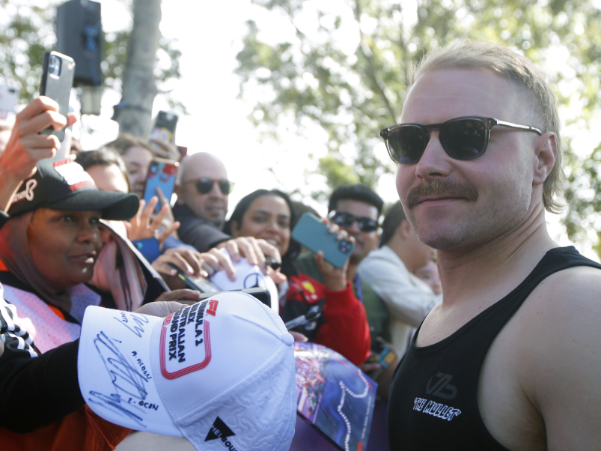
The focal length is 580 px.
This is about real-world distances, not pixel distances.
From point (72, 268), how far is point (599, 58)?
16608mm

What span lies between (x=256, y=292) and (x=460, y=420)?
23.8 inches

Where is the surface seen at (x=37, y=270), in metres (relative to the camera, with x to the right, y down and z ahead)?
(-0.99, 0.17, 2.14)

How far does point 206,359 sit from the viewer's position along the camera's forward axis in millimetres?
1171

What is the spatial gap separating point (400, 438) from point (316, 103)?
16.0 m

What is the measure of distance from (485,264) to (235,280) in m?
1.16

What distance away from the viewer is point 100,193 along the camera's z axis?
224cm

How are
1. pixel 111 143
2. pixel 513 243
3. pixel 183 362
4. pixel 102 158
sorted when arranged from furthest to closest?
pixel 111 143 → pixel 102 158 → pixel 513 243 → pixel 183 362

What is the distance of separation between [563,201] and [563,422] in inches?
38.1

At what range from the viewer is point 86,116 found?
4145 millimetres

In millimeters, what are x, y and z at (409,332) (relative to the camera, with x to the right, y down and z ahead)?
(768, 753, 4116)

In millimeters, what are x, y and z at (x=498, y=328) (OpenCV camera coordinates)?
(497, 259, 1477)

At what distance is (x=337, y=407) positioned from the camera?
2.08m

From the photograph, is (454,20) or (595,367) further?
(454,20)

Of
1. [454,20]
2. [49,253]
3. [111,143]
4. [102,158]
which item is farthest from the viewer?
[454,20]

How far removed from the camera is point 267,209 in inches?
151

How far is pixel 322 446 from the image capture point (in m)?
2.27

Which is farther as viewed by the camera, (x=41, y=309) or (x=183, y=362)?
(x=41, y=309)

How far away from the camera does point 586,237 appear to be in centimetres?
1787

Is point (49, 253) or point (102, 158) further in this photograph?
point (102, 158)

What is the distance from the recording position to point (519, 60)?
1831 mm

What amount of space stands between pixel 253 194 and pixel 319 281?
29.2 inches

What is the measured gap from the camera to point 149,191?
3289 millimetres
